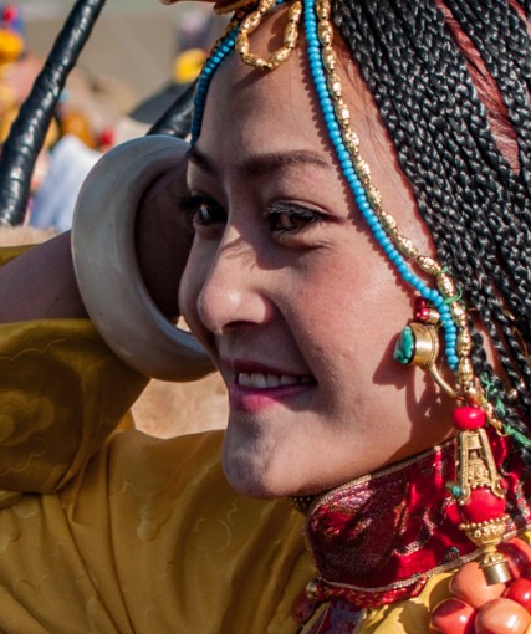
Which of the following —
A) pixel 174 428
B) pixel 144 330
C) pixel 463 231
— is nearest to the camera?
pixel 463 231

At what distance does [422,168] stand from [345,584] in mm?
427

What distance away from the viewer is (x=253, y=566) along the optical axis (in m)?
1.66

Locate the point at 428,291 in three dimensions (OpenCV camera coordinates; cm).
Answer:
(15, -2, 125)

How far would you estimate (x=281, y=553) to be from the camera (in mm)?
1644

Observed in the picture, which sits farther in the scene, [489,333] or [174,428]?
[174,428]

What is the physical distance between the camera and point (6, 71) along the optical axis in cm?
940

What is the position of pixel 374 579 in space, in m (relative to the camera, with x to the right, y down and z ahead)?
(0.11, 0.26, 1.35)

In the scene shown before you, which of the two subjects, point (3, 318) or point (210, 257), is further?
point (3, 318)

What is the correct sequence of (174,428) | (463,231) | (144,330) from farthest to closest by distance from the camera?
1. (174,428)
2. (144,330)
3. (463,231)

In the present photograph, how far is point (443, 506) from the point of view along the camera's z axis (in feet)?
4.28

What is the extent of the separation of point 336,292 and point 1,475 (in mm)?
641

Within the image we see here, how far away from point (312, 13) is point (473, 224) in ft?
0.84

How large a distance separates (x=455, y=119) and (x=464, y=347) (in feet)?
0.69

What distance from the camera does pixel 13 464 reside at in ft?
5.60

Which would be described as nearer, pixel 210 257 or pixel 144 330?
pixel 210 257

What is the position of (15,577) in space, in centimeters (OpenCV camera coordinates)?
(-31, 32, 167)

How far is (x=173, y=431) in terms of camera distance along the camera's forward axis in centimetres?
201

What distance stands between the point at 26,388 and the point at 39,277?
0.15 metres

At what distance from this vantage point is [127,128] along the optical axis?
643 cm

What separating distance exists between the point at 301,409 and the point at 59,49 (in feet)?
3.50

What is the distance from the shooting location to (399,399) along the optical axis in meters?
1.26

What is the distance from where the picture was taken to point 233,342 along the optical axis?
1.33 meters
